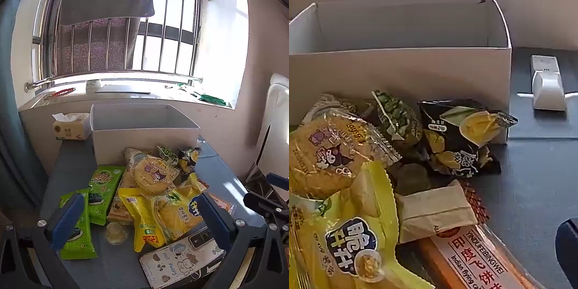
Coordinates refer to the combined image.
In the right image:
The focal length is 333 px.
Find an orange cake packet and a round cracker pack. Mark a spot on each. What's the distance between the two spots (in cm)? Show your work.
Orange cake packet: pixel (487, 278), depth: about 23.6 cm
Round cracker pack: pixel (324, 153), depth: about 28.6 cm
Difference across the image: about 16.5 cm
Depth difference = 28.6 - 23.6 = 5.0 cm
Straight-line distance = sqrt(difference across the image^2 + depth difference^2) = sqrt(16.5^2 + 5.0^2) = 17.2 cm
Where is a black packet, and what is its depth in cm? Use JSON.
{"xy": [465, 138], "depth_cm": 30.2}
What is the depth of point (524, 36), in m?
0.566
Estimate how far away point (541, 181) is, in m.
0.325
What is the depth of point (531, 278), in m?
0.243
